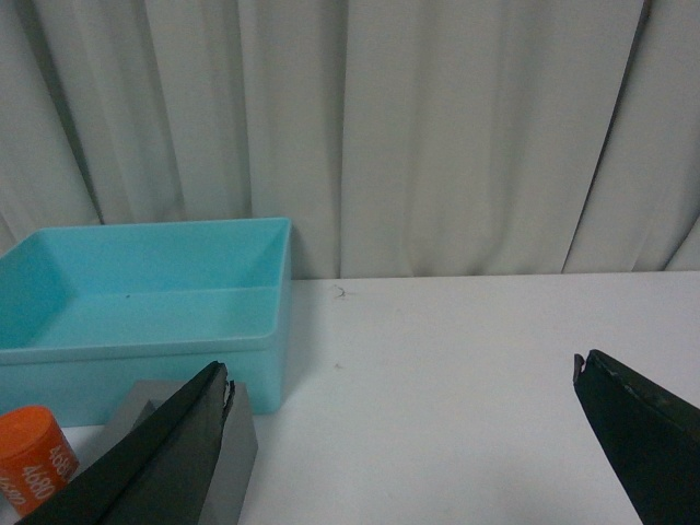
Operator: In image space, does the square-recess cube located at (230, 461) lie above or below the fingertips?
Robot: Below.
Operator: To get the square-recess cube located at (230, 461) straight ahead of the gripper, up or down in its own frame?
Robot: Down.
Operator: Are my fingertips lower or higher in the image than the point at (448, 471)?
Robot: Higher.
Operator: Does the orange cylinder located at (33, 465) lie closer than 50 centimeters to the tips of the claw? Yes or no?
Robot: Yes.
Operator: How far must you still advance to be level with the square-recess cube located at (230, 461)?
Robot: 12.3 centimeters.
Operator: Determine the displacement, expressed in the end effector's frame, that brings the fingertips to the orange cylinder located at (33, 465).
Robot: Left by 22.9 centimeters / down by 19.9 centimeters / forward by 11.4 centimeters.
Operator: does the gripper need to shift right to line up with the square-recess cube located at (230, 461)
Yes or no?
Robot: No.
